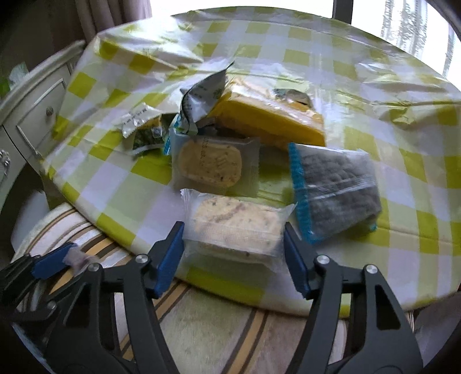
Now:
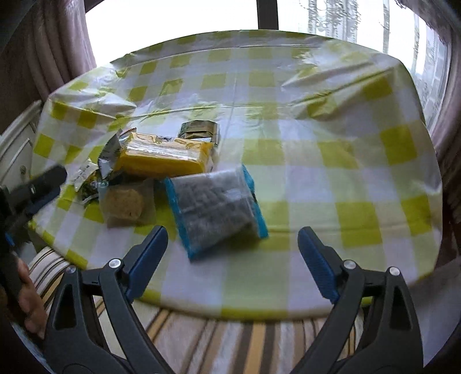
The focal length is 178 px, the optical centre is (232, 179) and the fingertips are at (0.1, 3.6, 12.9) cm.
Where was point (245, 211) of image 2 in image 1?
[376, 201]
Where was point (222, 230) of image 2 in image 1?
[352, 217]
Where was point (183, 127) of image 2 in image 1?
[275, 93]
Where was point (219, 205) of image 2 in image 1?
[352, 189]
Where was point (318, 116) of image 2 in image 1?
[398, 123]
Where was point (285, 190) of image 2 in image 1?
[383, 186]
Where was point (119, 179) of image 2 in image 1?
[208, 130]
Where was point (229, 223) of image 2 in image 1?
[360, 211]
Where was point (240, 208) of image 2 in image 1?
[371, 197]
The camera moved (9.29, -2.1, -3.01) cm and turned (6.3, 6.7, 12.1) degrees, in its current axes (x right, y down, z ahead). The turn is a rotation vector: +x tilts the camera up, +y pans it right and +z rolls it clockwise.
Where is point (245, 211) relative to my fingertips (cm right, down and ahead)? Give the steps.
In image 1: (376, 201)
Lens distortion: too large to triangulate
Estimated depth ~ 15.0 cm
Right of the camera = (x - centre x) * depth / focal length = (245 - 232) * 15.0 / 178 = 1.1 cm
Down from the camera = (y - centre y) * depth / focal length = (211 - 179) * 15.0 / 178 = 2.7 cm
Offset = (right, down, depth) - fingertips = (1.1, 2.7, 15.0) - (0.1, 3.6, 12.9) = (1.0, -0.9, 2.1) cm
Between the fingers? no
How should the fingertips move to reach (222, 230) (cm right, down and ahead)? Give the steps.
In image 1: (352, 217)
Lens distortion: too large to triangulate
Estimated depth ~ 15.0 cm
Right of the camera ~ -0.9 cm
Down from the camera ~ 4.5 cm
Offset = (right, down, depth) - fingertips = (-0.9, 4.5, 15.0) - (0.1, 3.6, 12.9) = (-1.0, 0.9, 2.1) cm
Between the fingers? no
